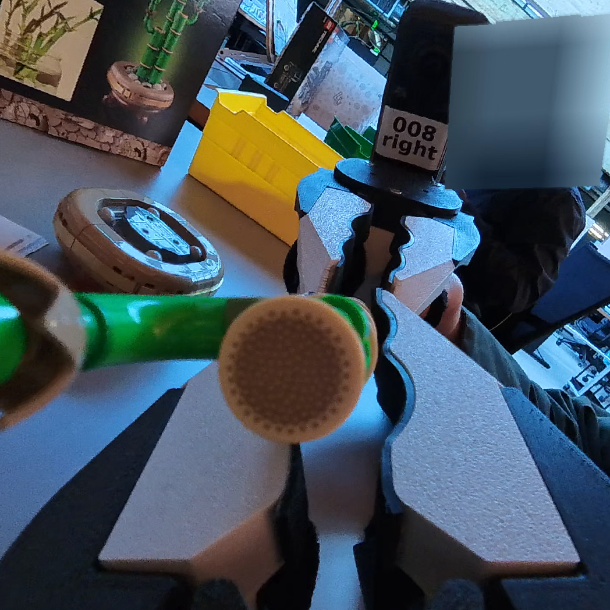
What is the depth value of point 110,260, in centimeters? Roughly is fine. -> That's 27 cm.
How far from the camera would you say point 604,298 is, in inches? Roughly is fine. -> Roughly 45 in from the viewpoint.
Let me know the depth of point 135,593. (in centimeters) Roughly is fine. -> Close to 6 cm.
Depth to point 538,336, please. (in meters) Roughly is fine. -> Approximately 1.18 m.
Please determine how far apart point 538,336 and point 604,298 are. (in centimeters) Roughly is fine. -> Looks like 19 cm.
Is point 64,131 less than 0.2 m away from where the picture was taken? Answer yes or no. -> No
